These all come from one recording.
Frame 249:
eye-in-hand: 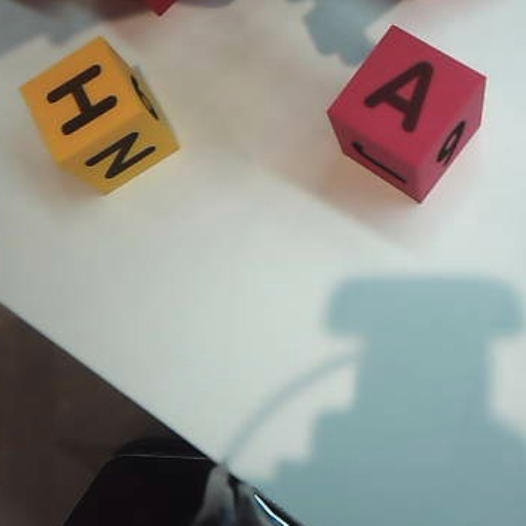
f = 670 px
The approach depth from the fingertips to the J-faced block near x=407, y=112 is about 8.7 inches.
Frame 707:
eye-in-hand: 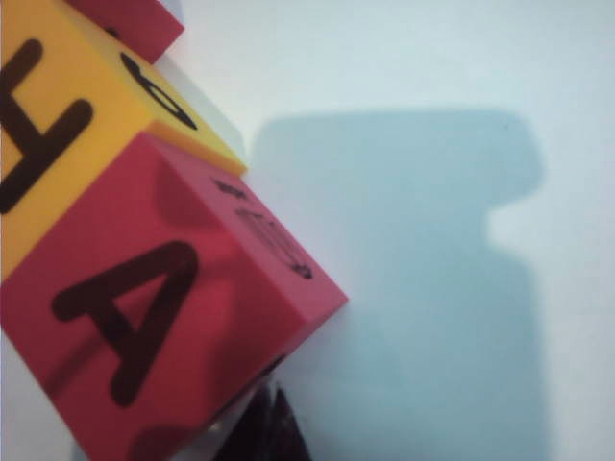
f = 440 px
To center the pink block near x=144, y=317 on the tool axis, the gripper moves 0.9 inches left and 1.0 inches up.
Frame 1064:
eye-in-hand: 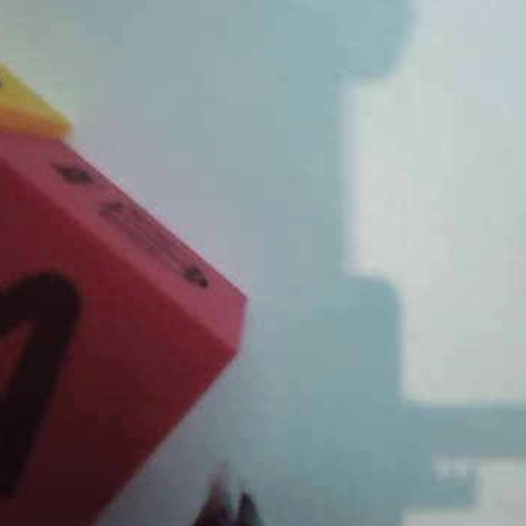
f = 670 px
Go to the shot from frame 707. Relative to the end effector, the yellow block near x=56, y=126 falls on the left.
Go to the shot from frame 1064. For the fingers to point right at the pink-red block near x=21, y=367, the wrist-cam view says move up.
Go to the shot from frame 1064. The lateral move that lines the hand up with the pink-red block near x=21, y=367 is 1.2 inches left.
